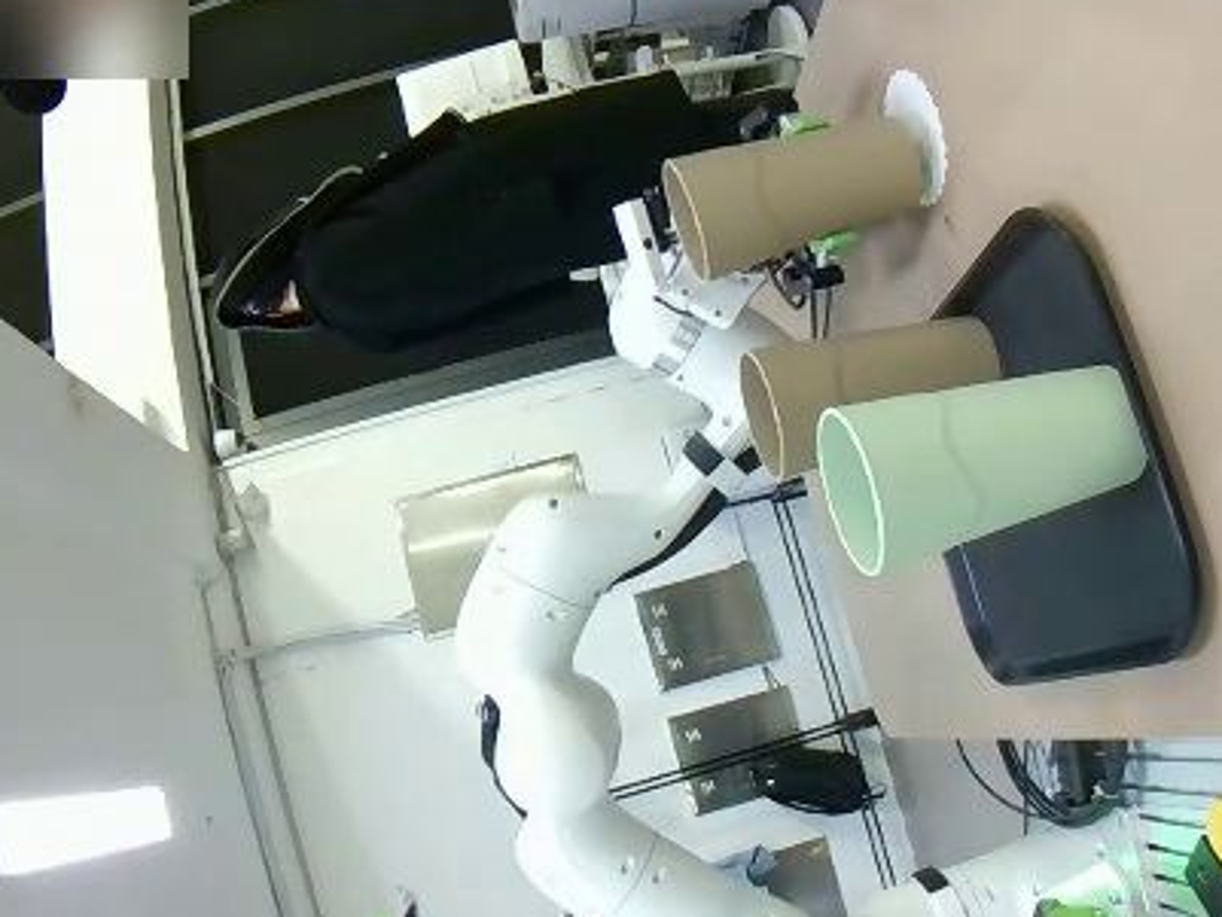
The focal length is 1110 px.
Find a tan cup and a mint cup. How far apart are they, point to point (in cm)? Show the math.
Tan cup: at (757, 199), depth ≈ 66.6 cm
Mint cup: at (927, 473), depth ≈ 51.1 cm
Difference across the image ≈ 20.9 cm
Depth difference = 66.6 − 51.1 = 15.5 cm
Total distance = √(difference across the image² + depth difference²) = √(20.9² + 15.5²) = 26.0 cm
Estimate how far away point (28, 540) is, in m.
2.55
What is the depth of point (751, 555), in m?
4.36
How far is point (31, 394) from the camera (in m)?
2.67
